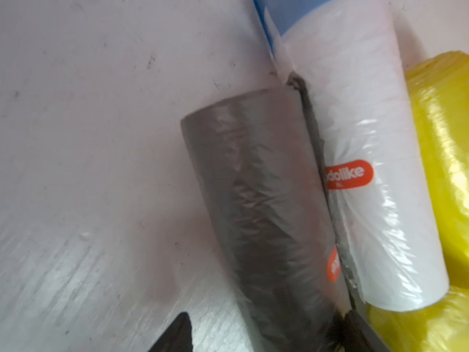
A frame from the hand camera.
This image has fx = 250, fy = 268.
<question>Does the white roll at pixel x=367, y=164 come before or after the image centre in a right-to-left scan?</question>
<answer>before</answer>
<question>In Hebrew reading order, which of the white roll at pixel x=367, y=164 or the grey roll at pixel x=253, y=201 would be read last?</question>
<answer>the grey roll</answer>
